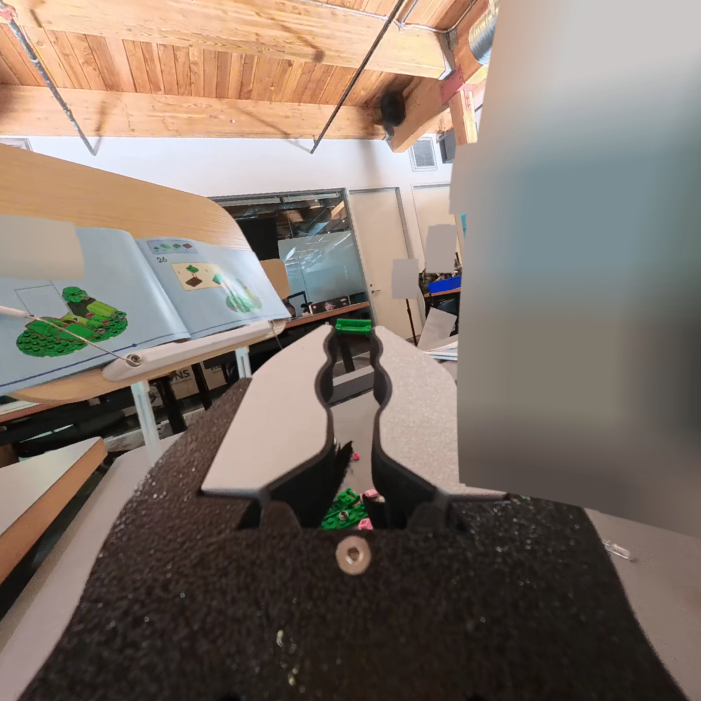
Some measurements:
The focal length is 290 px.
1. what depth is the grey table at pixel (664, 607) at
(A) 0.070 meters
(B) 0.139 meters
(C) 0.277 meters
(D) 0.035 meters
(B)
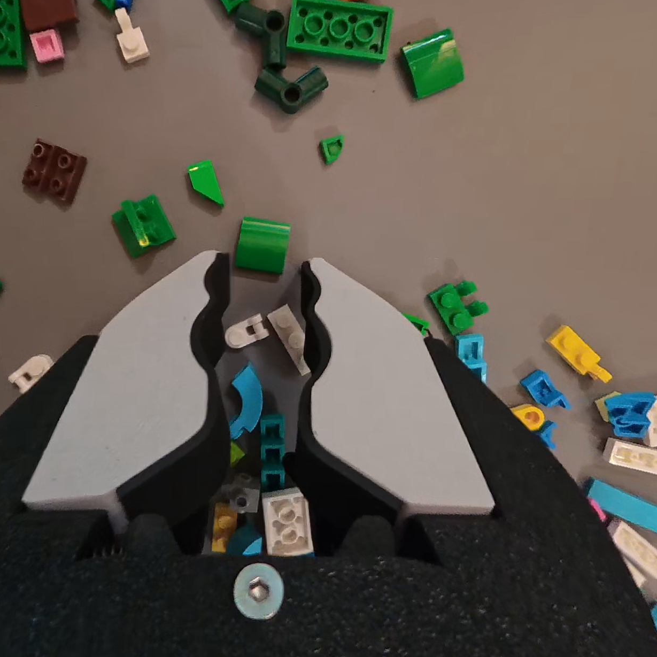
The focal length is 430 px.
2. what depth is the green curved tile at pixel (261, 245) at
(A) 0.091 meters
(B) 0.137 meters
(B)
